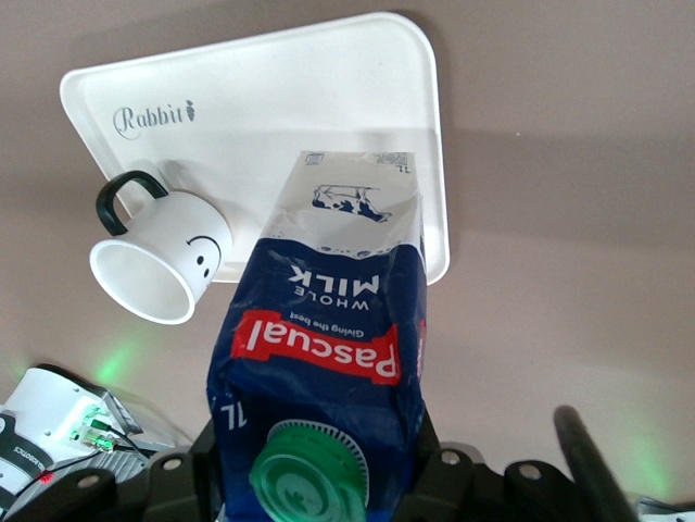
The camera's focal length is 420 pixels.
In 'the smiley cup @ [174, 256] is ___ the camera than the milk @ [326, 326]', which phrase, farther from or closer to, would make the sentence right?
Answer:
Farther from
At a constant speed, which of the smiley cup @ [174, 256] or the milk @ [326, 326] would the camera reach later if heading straight for it?
Answer:
The smiley cup
